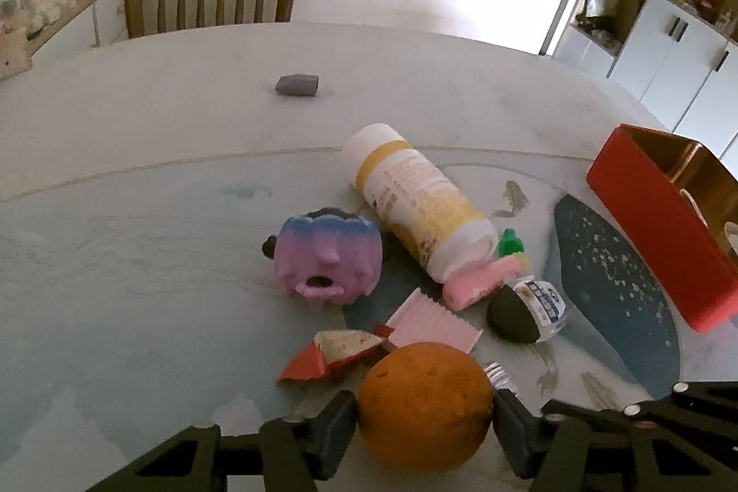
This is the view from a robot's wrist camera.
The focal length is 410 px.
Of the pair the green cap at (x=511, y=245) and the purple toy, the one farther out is the green cap.
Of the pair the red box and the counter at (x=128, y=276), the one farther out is the red box.
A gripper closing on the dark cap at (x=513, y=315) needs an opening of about 2.3 centimetres.
